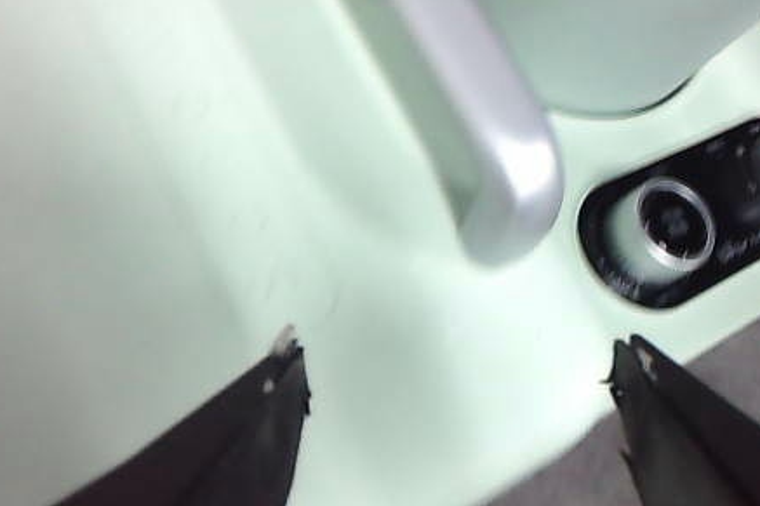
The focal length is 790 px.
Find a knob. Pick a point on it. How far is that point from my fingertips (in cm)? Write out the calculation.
Where the fingertips would meet: at (469, 364), depth ~ 12.3 cm
Knob: at (661, 233), depth ~ 25.9 cm
Ahead = object depth - fingertip depth = 25.9 - 12.3 = 13.6 cm
Right of the fingertips ~ 6.4 cm
Down from the fingertips ~ -1.0 cm
Total distance = sqrt(ahead**2 + right**2 + down**2) = sqrt(13.6**2 + 6.4**2 + (-1.0)**2) = 15.1 cm
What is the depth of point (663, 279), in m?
0.26
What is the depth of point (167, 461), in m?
0.09
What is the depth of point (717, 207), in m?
0.30
